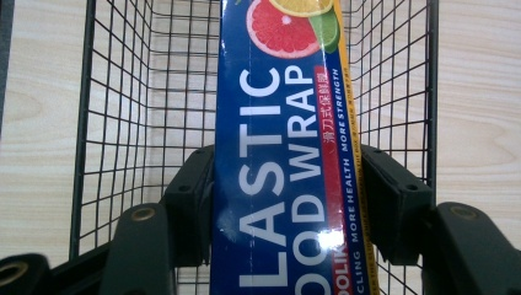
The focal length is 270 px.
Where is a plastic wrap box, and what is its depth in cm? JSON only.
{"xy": [285, 154], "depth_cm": 7.7}
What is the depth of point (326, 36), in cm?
8.8
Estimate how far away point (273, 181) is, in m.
0.075
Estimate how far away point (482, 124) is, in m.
0.206
